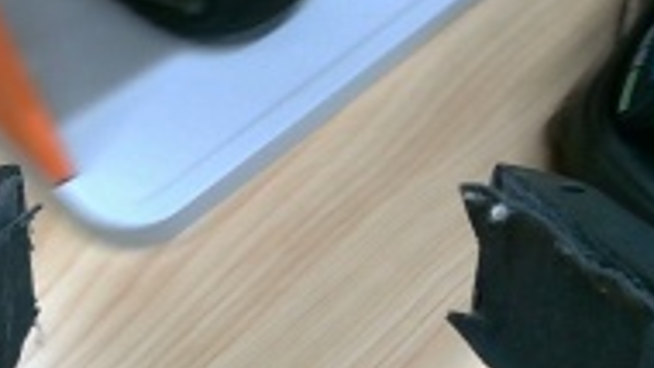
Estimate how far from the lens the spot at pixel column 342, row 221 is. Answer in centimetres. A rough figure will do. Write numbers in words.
twenty-four centimetres
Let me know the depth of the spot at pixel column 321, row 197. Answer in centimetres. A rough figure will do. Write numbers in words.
twenty-five centimetres
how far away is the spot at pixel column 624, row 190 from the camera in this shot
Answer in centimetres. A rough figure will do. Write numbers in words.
twenty-four centimetres
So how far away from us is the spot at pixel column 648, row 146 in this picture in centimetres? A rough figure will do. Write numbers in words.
twenty-four centimetres
